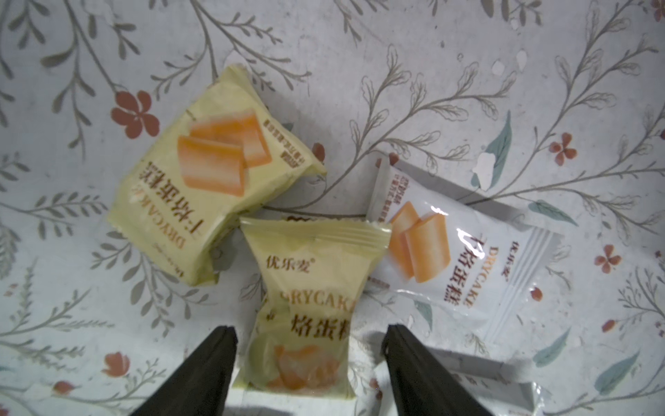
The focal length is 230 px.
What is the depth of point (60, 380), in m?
0.104
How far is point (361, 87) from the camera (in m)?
0.099
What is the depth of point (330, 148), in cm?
10.1
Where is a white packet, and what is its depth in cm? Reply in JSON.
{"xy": [462, 260], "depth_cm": 9.5}
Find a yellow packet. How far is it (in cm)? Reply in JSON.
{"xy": [225, 159], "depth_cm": 7.7}
